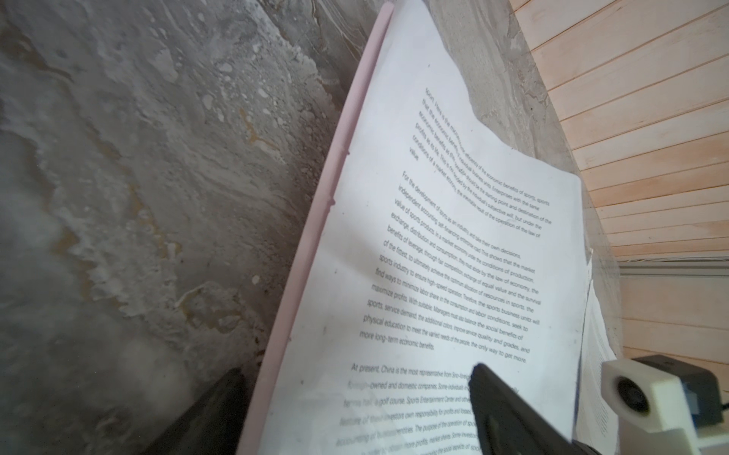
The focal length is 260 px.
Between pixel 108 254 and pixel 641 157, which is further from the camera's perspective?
pixel 641 157

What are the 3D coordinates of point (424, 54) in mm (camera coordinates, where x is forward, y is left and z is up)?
(168, -44, 111)

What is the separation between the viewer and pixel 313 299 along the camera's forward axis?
0.340 ft

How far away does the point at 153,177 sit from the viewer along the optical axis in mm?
88

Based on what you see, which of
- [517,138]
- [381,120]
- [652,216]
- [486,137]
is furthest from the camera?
[652,216]

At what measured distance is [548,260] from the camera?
21.1 cm

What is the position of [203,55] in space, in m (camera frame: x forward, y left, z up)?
(0.101, 0.061, 0.066)

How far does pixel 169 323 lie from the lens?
3.42 inches

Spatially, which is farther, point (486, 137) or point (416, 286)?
point (486, 137)

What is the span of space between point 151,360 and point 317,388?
0.058 meters

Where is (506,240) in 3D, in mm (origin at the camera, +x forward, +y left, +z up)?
(207, -121, -4)

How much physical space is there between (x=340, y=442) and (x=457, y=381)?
86 millimetres

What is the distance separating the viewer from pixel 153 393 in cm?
8.3

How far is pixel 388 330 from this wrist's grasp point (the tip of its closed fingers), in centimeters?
3.8

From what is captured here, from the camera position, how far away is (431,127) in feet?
0.537

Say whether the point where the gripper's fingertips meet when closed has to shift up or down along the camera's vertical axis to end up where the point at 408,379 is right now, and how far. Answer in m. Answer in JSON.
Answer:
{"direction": "down", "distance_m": 0.020}

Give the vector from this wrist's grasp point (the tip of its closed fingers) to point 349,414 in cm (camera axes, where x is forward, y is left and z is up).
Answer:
(1.7, 0.3, -2.2)

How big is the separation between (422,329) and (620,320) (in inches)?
32.32

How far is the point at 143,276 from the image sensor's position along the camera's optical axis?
84 mm

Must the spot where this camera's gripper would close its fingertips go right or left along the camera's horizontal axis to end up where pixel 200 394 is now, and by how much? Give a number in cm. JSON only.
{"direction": "left", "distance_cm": 5.5}

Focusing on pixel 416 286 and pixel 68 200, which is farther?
pixel 416 286

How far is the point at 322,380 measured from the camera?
10.4 cm

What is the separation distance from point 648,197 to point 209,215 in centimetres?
81.6

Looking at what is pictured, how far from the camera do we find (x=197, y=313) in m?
0.092

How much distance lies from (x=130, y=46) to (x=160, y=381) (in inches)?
4.19

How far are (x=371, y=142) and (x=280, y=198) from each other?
0.050 m

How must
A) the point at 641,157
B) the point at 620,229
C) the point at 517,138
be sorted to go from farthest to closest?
the point at 620,229, the point at 641,157, the point at 517,138
